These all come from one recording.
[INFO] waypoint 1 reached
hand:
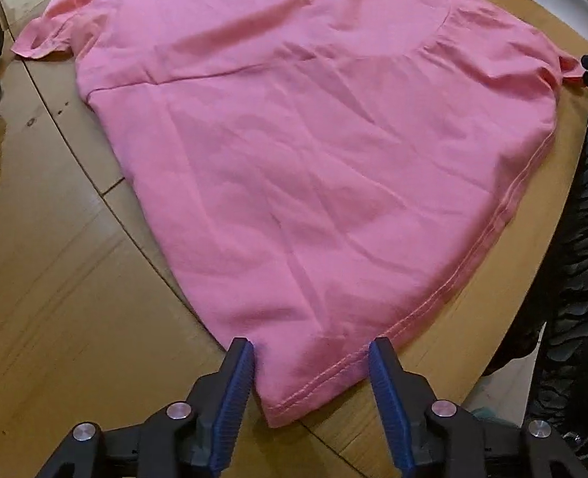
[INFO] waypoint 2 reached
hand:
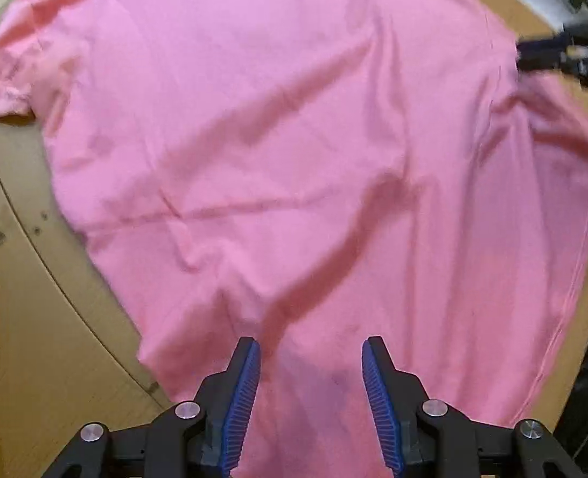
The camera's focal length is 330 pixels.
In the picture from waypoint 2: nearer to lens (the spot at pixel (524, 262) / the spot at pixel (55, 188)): the spot at pixel (55, 188)
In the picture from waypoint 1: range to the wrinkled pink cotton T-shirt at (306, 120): 6.7 inches
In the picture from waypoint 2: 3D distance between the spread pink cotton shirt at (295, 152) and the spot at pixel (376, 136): 2.2 inches
